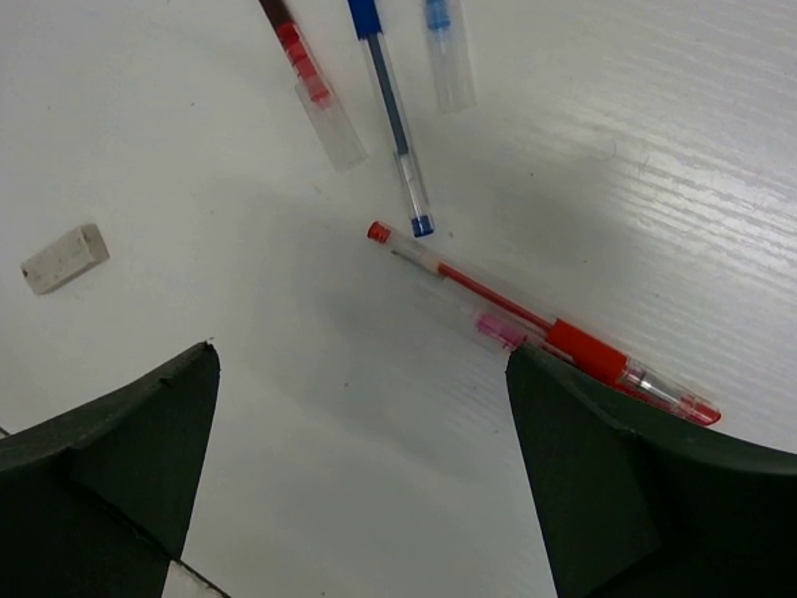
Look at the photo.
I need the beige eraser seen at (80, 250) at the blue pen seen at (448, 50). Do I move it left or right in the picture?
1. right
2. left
1. right
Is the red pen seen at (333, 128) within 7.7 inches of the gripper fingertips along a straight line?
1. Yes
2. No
1. Yes
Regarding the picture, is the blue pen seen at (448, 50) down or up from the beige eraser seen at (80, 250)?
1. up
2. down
1. up
